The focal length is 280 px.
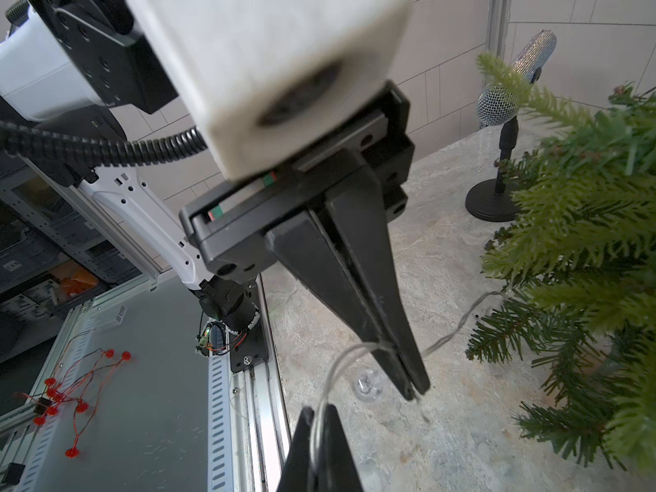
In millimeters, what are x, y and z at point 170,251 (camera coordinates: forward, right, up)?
(413, -242, -9)

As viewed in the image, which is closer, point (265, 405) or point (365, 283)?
point (365, 283)

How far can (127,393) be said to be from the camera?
0.53 m

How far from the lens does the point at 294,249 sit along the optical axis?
11.0cm

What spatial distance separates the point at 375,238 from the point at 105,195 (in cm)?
38.9

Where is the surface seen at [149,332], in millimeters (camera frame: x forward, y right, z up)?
(634, -427, -194)

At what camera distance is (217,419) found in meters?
0.44

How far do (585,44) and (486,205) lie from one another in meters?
0.32

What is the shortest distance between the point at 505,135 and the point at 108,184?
621mm

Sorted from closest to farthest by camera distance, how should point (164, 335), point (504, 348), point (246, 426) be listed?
point (504, 348)
point (246, 426)
point (164, 335)

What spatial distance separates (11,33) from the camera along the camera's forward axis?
0.17m

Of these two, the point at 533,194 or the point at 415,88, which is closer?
the point at 533,194

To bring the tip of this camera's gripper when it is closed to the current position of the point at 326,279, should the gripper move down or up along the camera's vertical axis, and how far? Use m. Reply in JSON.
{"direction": "up", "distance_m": 0.042}

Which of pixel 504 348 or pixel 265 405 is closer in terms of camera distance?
pixel 504 348

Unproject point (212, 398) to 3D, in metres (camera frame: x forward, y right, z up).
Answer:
(0.471, -0.206, -0.254)

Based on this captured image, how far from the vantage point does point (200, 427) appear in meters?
0.44

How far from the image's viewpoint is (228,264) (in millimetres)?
120

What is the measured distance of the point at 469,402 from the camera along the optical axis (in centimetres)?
36.2

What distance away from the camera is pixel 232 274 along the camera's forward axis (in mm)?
126

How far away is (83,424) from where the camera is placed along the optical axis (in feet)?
1.67

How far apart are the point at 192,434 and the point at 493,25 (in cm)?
101.9

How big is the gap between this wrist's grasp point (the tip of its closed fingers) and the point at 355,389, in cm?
35.6

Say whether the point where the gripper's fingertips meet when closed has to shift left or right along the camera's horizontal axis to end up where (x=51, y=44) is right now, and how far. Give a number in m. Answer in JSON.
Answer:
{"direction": "left", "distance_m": 0.157}

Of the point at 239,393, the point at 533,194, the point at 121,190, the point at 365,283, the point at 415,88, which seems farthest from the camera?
the point at 415,88

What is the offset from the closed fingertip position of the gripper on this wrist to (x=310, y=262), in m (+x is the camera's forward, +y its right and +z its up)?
(0.019, -0.004, 0.049)

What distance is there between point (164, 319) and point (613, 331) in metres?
0.75

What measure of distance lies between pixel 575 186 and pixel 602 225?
0.02 meters
